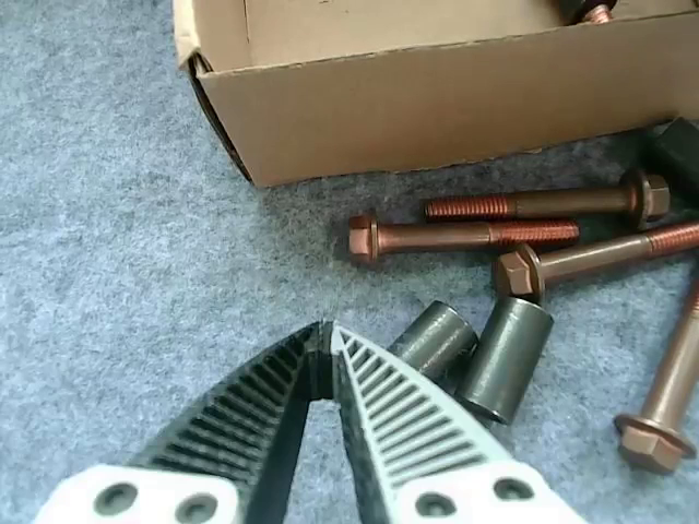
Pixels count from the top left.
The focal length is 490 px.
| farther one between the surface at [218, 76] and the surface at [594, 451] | The surface at [594, 451]. |
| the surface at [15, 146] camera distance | 19.2 centimeters. |
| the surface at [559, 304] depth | 15.6 centimeters. |
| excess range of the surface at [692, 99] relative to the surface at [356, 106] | 2.3 centimeters. |
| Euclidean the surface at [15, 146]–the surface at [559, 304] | 20.8 centimeters. |
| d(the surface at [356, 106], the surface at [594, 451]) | 11.8 centimeters. |
